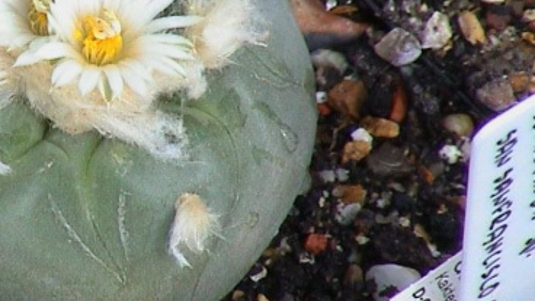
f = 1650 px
sensor-to-peyote cactus at (67,111) distance (millimetres): 247
sensor-to-white cactus flower at (114,23) distance (millimetres): 245
viewer distance to the brown pebble at (323,22) (millimetres): 326
